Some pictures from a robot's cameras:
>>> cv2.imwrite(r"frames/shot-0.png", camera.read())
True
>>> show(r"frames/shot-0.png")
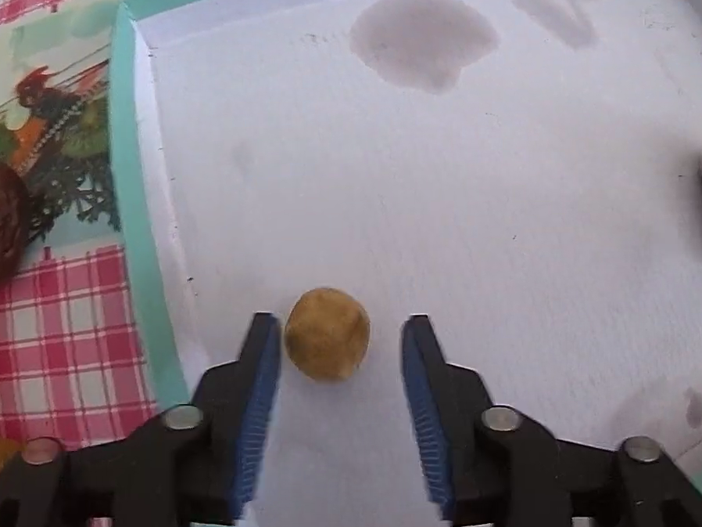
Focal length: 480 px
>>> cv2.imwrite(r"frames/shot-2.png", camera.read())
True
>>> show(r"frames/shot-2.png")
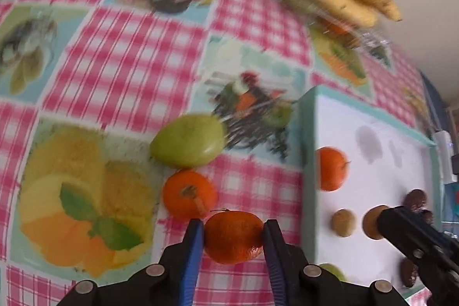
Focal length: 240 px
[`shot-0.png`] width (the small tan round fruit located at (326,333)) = 2.5 centimetres.
